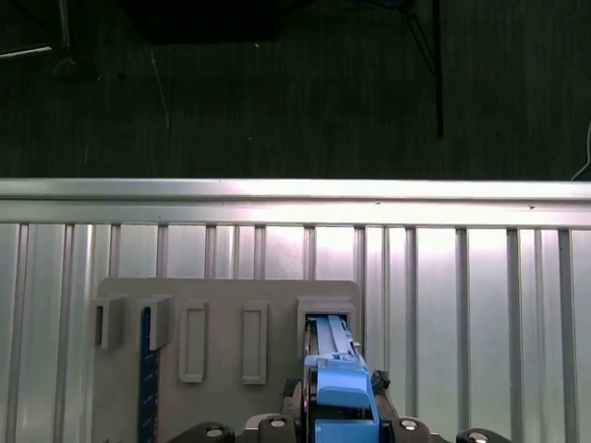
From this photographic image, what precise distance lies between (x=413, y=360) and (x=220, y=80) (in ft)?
3.404

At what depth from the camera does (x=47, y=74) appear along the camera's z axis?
1.120 m

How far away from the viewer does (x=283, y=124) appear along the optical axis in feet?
3.583

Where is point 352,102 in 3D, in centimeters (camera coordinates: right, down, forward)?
(17.0, -36.6, 109.0)

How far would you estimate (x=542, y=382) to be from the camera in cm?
28.0

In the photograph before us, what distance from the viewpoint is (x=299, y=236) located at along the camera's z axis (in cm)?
28.7

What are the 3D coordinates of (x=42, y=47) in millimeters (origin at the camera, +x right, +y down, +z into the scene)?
(-782, -551, 1120)

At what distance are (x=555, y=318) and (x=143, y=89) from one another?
3.847ft

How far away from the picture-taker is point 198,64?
3.645 feet

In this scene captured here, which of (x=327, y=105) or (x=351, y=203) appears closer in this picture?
(x=351, y=203)

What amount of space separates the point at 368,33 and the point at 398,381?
3.576ft

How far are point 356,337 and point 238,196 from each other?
0.468ft

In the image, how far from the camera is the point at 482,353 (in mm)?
282

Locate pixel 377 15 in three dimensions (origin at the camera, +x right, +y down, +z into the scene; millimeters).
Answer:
(250, -642, 1106)

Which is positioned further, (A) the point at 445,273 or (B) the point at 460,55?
(B) the point at 460,55

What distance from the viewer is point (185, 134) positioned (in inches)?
43.34

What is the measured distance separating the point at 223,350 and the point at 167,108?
100.4cm

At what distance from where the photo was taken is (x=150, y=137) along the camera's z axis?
1104mm

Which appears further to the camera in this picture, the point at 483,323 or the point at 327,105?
the point at 327,105

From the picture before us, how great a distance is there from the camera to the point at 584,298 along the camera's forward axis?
0.283 meters

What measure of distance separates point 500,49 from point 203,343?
124.5 centimetres
